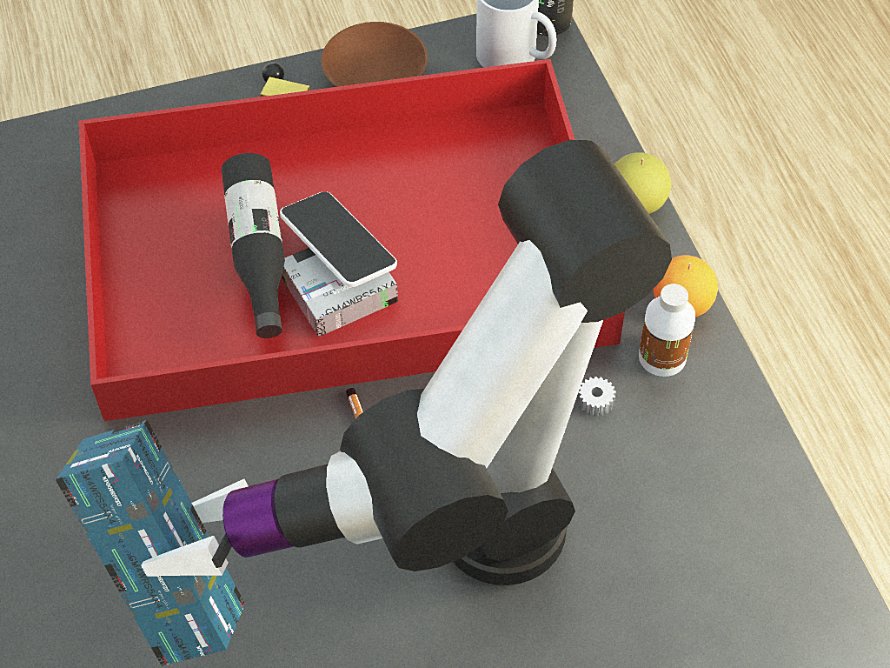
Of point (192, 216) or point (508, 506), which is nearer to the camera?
point (508, 506)

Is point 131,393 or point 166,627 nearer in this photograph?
point 166,627

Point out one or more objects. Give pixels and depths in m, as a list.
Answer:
- bottle (255, 236): 1.735 m
- ball (273, 71): 1.976 m

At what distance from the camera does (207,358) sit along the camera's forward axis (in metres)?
1.739

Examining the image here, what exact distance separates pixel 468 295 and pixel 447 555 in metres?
0.591

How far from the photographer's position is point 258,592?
157.0 cm

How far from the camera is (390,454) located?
121.0 centimetres

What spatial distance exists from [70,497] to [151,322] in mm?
516

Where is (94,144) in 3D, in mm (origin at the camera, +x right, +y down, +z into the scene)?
(-443, -239, 1891)

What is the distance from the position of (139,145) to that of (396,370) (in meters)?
0.477

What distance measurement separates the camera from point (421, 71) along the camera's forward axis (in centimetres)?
197.0

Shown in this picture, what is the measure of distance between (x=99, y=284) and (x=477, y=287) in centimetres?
45.0

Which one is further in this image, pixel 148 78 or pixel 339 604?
pixel 148 78

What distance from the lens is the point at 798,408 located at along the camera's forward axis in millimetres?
2536

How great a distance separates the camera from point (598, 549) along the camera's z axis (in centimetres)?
159.6

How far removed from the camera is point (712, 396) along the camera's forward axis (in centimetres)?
170.7

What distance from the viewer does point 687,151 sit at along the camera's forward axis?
2875mm

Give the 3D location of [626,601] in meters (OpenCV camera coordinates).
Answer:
(0.189, 0.279, 1.561)
